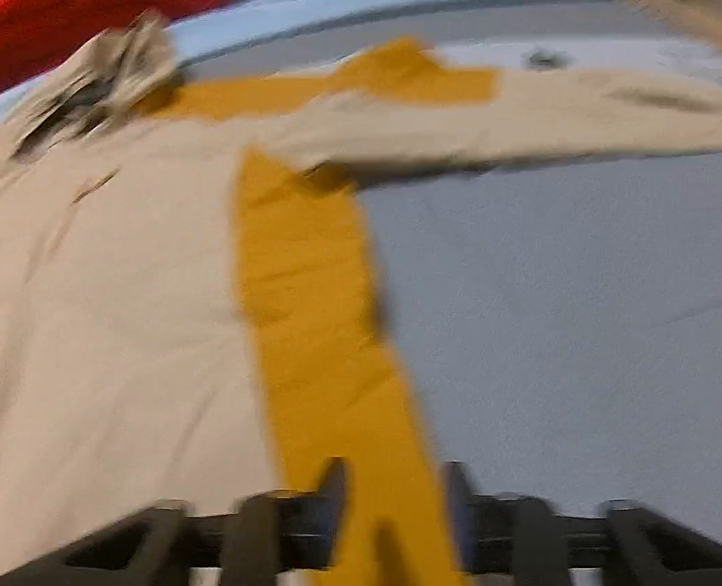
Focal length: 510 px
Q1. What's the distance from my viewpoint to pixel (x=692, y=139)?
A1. About 42.9 cm

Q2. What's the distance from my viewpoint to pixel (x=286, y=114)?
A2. About 49.3 cm

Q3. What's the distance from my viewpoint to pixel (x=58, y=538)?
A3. About 18.8 cm

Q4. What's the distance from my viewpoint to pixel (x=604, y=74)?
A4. About 53.9 cm

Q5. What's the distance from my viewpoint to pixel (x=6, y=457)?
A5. About 22.4 cm

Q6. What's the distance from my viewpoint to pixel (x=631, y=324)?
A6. About 27.1 cm

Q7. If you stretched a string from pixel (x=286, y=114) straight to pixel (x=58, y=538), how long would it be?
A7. About 42.4 cm

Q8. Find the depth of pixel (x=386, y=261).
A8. About 33.4 cm

